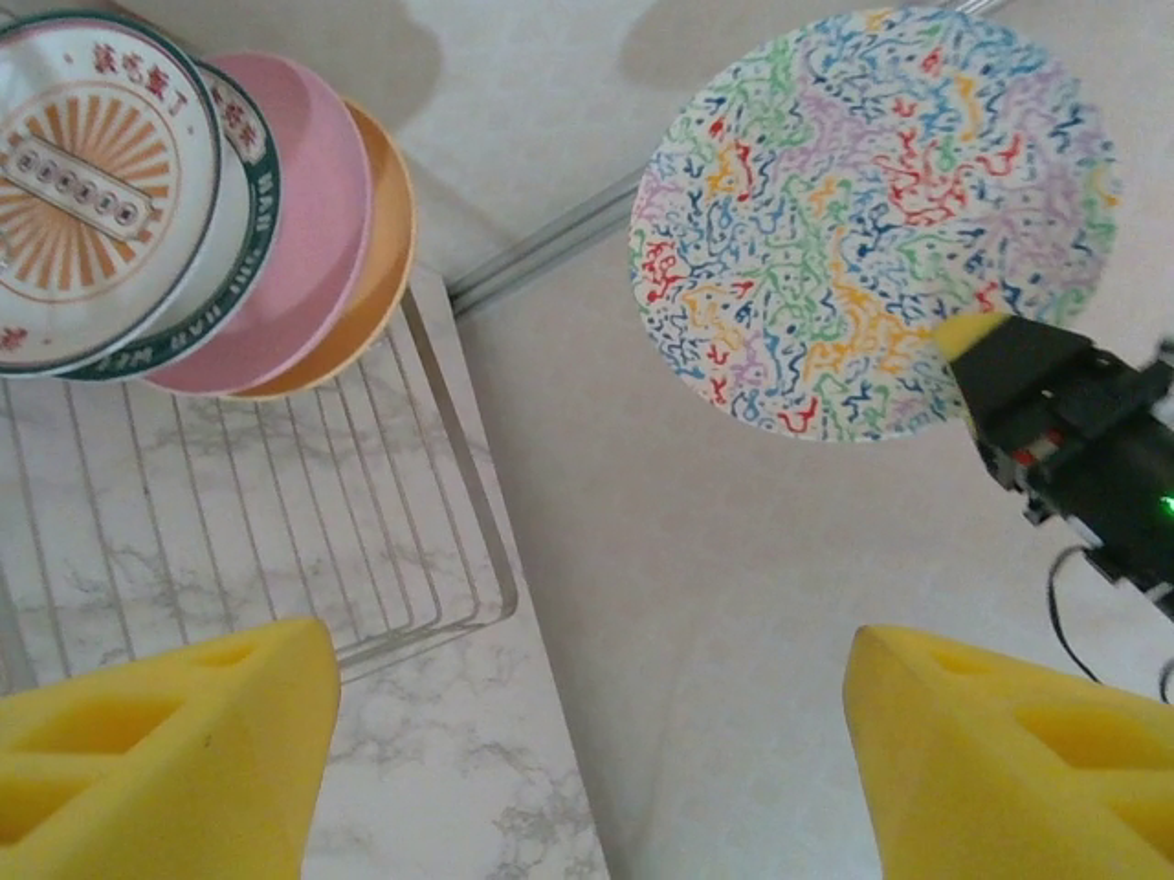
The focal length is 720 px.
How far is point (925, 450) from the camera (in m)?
0.635
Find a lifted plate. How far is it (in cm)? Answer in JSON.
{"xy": [863, 220], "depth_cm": 39.8}
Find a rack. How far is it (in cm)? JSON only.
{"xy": [237, 532], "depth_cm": 46.6}
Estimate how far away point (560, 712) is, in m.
0.699
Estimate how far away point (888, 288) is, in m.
0.387
